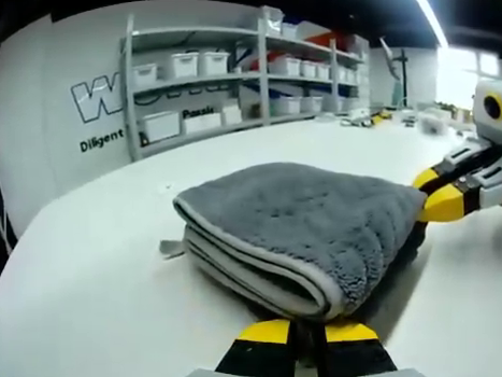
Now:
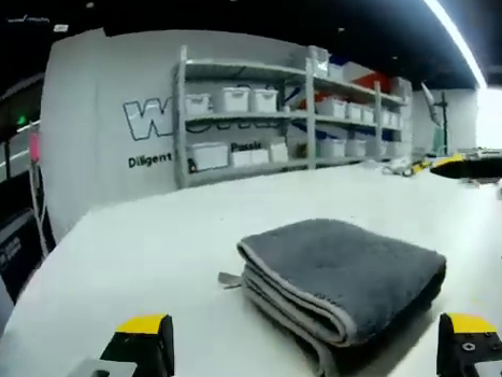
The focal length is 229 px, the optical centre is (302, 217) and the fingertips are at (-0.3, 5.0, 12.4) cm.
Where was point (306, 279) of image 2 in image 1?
[258, 231]
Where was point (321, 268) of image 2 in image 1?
[277, 217]
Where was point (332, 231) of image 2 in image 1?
[284, 173]
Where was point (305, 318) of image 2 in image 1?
[263, 283]
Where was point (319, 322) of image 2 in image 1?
[282, 287]
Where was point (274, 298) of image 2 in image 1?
[220, 261]
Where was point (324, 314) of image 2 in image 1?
[287, 274]
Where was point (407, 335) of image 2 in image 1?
[394, 294]
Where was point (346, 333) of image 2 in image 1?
[327, 300]
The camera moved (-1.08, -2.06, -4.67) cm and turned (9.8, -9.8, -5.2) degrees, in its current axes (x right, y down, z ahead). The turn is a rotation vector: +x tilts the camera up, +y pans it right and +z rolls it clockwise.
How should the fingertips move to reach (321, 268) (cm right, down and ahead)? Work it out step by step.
Match in image 1: (277, 217)
Lens distortion: too large to triangulate
Estimated depth: about 20.0 cm
Right of the camera: about 1.7 cm
Down from the camera: about 4.6 cm
From the fingertips = (right, down, depth) - fingertips = (1.7, 4.6, 20.0) - (-0.3, 5.0, 12.4) = (2.0, -0.4, 7.6) cm
Is that point where the fingertips would close? no
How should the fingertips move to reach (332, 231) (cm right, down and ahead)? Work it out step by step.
Match in image 1: (284, 173)
Lens distortion: small
Without the rotation = (284, 173) rotated by (-9.8, 9.8, 5.2) degrees = (326, 213)
Disparity in y = 213 - 231 = -18 px
Pixels from centre = 213 - 217 = -4 px
Depth = (focal length * move down - pixels from centre * move ahead) / disparity = (229 * (-2.06) - (-4) * (-4.67)) / (-18) = (-471.74 - 18.68) / (-18) = -490.42 / (-18) = 27.2 cm
Right of the camera = (x - centre x) * depth / focal length = (332 - 302) * 27.2 / 229 = 3.6 cm
Down from the camera = (y - centre y) * depth / focal length = (231 - 217) * 27.2 / 229 = 1.7 cm
From the fingertips = (right, down, depth) - fingertips = (3.6, 1.7, 27.2) - (-0.3, 5.0, 12.4) = (3.9, -3.3, 14.8) cm
Is that point where the fingertips would close? no
